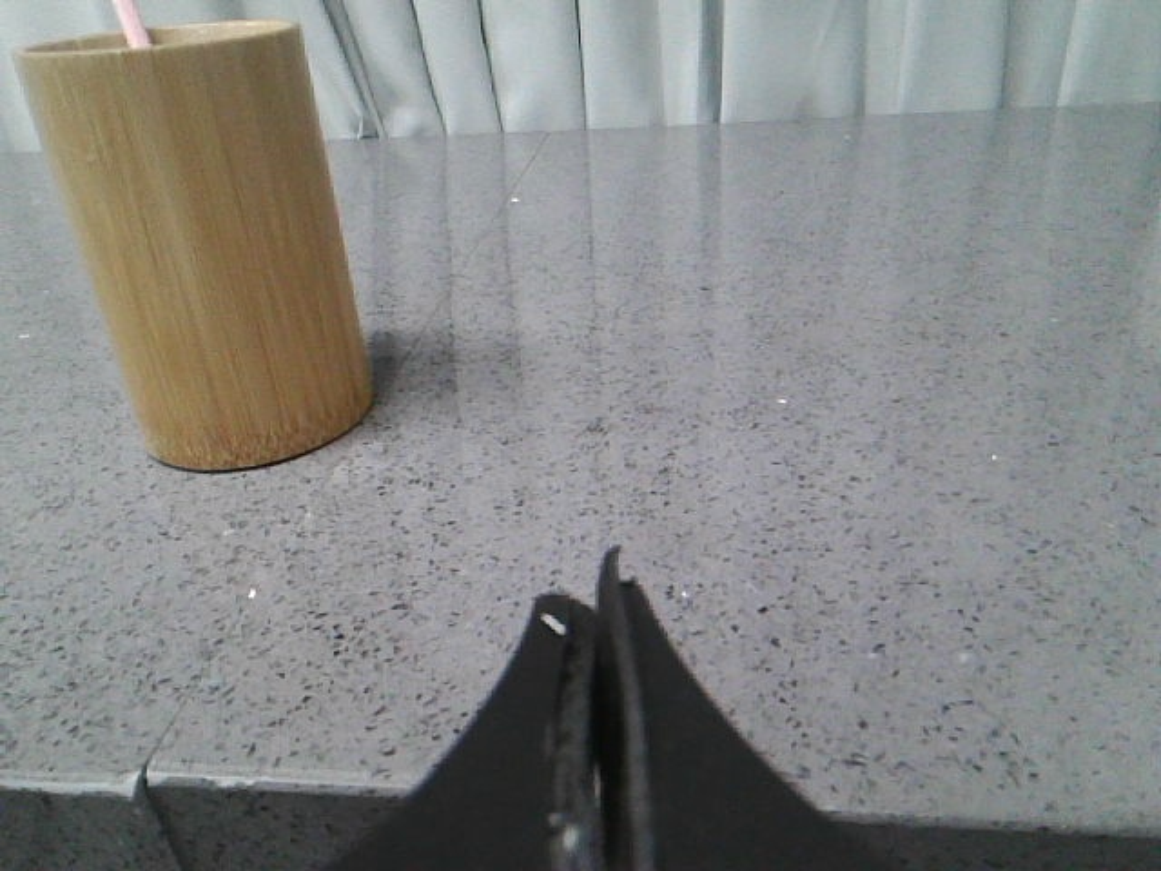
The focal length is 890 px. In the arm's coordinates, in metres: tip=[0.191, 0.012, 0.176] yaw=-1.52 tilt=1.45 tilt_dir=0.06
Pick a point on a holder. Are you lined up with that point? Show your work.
Holder: at (196, 242)
Where the gripper would land if lowered straight down: below the image
Error right in the image ≈ -0.113 m
Error up in the image ≈ 0.166 m
Image right, in the arm's axes = (cos(yaw), sin(yaw)) = (cos(-1.52), sin(-1.52)) = (0.051, -0.999)
Image up, in the arm's axes = (-sin(yaw), cos(yaw)) = (0.999, 0.051)
Move = error right × image right + error up × image up = -0.113 × (0.051, -0.999) + 0.166 × (0.999, 0.051) = (0.160, 0.121) m
Target = tip + move = (0.191, 0.012) + (0.160, 0.121) = (0.351, 0.133) m
Length of the move = √(0.160² + 0.121²) = 0.201 m
Lined up (within 0.02 m)? 0.201 ≥ 0.02, so no
